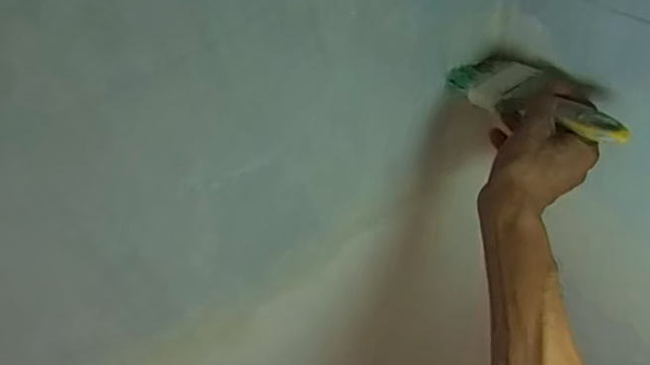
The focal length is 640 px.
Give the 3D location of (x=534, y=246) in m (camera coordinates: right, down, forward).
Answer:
(0.142, 0.043, 0.417)

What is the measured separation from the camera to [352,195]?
2.022 ft

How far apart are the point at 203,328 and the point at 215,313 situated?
0.057ft

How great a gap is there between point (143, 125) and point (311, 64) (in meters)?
0.132

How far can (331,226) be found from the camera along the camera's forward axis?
0.624 meters

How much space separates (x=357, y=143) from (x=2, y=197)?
0.895 ft

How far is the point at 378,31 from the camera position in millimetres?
529

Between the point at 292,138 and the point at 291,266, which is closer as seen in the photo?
the point at 292,138

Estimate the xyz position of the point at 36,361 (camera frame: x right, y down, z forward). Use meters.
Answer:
(-0.218, 0.138, 0.540)

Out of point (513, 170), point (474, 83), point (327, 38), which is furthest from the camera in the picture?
point (474, 83)

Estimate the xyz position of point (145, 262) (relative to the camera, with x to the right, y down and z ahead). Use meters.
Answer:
(-0.137, 0.063, 0.537)

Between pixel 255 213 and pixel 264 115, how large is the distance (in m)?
0.094

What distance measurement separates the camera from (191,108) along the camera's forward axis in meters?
0.483

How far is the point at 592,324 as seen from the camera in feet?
1.784

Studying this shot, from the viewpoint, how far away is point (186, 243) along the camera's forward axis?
21.51 inches

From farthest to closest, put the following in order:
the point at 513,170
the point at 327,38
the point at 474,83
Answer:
1. the point at 474,83
2. the point at 327,38
3. the point at 513,170

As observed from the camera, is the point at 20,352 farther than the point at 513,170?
Yes

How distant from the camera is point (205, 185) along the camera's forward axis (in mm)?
528

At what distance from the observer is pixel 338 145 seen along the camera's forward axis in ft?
1.879

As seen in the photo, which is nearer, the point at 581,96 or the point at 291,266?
the point at 581,96

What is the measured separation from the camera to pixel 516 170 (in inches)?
18.05

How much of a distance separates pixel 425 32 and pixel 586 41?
139 millimetres

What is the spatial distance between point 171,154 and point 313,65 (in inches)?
4.97
